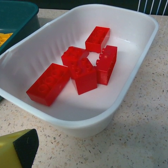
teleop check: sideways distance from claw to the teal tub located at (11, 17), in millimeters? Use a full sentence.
The arm's lateral step to align the jaws with the teal tub located at (11, 17) is 208 mm left.
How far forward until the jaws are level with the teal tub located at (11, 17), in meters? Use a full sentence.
The approach-axis offset between the TCP and the teal tub located at (11, 17) is 0.271 m.
